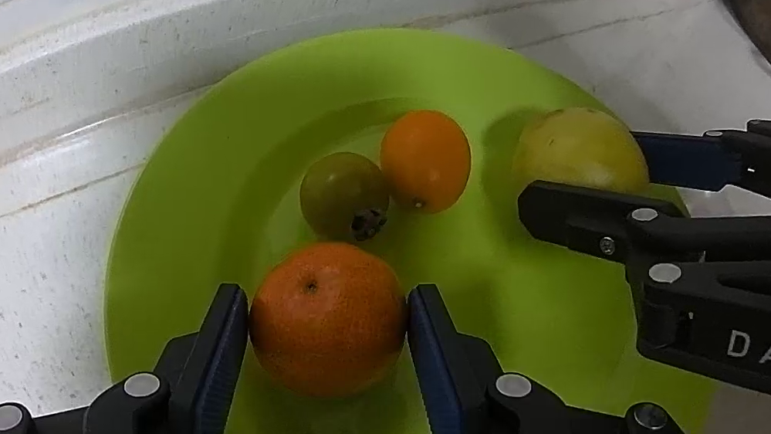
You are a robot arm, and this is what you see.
Question: With the gripper at the image centre, which of its sides is less likely to bump the big yellow-green fruit at column 573, row 143, left or right?
Answer: Left.

Question: Which way must the camera pan, right or left, for the lime-green plate at column 194, row 193 to leave the frame without ever passing the middle?
Answer: Right.

Question: If the big yellow-green fruit at column 573, row 143 were shoved to the right across the picture, would it head toward the edge or the middle?
Answer: The edge.

